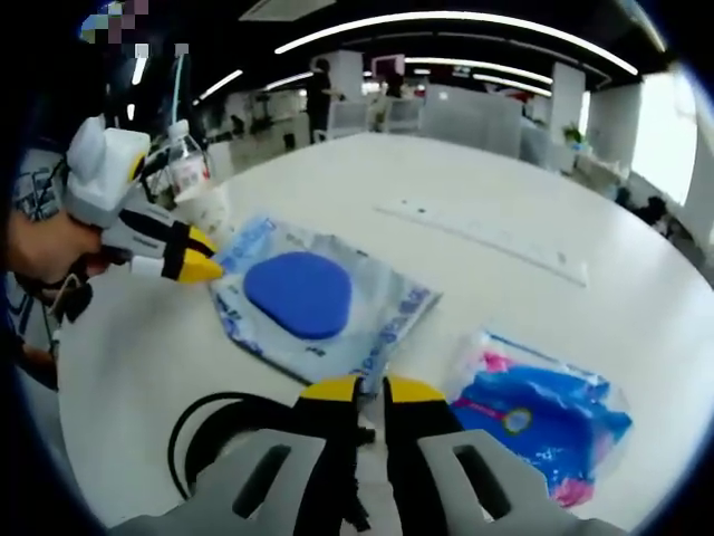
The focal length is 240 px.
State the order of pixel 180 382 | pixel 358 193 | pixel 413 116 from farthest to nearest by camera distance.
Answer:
pixel 413 116 → pixel 358 193 → pixel 180 382

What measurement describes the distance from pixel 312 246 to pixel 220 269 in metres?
0.097

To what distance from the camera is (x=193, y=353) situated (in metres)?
0.149

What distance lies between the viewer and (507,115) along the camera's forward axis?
720 millimetres

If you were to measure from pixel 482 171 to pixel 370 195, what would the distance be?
0.299 metres

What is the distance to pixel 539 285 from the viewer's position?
0.193 metres

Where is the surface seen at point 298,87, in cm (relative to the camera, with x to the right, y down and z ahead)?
(-147.2, -391.8, 375.2)

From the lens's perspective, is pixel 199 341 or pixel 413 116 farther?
pixel 413 116

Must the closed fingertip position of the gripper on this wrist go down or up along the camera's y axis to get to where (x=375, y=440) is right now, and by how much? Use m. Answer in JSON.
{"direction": "down", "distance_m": 0.041}

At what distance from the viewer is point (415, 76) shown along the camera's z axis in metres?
3.037

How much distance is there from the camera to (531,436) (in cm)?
8.5

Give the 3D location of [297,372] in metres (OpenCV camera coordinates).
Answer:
(-0.045, 0.064, 0.136)

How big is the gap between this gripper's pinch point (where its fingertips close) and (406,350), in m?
0.032

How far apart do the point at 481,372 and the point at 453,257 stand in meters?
0.151

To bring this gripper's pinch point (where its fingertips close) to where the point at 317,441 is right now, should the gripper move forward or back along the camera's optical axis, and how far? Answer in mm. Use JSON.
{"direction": "back", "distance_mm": 73}

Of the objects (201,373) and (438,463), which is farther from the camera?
(201,373)

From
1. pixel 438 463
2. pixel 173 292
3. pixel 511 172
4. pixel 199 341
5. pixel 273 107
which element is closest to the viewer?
pixel 438 463

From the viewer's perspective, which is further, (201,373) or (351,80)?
(351,80)

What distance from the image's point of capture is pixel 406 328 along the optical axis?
0.148 meters

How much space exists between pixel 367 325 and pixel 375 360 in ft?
0.106

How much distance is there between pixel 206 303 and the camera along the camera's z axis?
192 mm

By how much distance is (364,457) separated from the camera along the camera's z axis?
10.2 cm

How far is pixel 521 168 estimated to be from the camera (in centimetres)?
52.3

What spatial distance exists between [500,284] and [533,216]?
0.654ft

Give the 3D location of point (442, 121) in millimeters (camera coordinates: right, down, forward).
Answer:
(334, -674, 867)

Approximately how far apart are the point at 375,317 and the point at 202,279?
160 mm

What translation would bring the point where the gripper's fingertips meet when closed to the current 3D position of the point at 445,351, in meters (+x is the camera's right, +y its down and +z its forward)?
(0.043, 0.000, 0.025)
